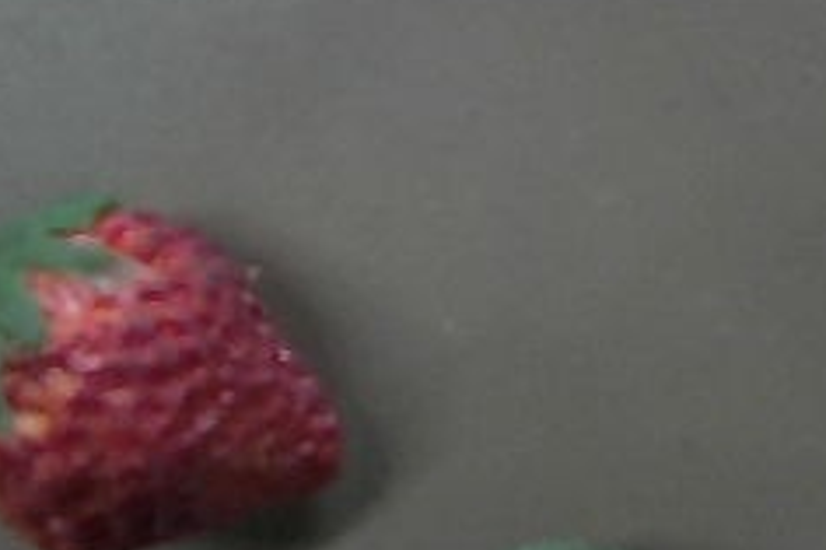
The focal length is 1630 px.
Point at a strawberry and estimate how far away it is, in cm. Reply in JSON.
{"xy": [110, 376], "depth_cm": 13.7}
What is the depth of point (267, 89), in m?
0.163
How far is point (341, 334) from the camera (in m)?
0.164
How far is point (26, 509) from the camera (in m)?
0.139
